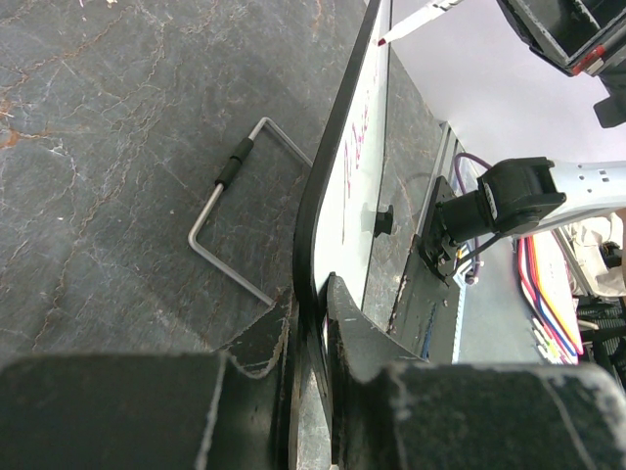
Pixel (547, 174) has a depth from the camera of 45.6 centimeters.
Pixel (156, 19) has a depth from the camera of 28.4 centimeters.
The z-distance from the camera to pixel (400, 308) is 40.9 centimeters.
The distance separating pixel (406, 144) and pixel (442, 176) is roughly 9.0 centimeters.
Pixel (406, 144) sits 57.3 centimeters from the camera.
